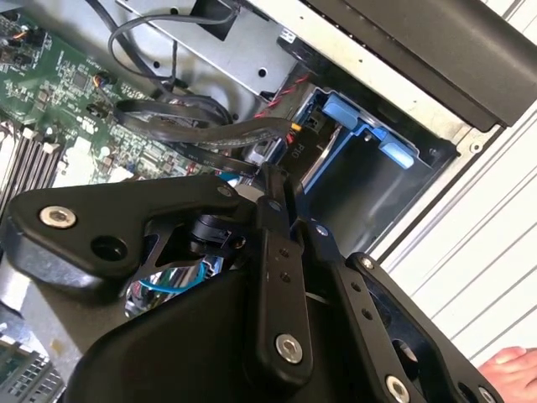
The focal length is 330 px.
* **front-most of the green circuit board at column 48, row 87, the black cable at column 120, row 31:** the black cable
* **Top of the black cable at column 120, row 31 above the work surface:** 9.8 cm
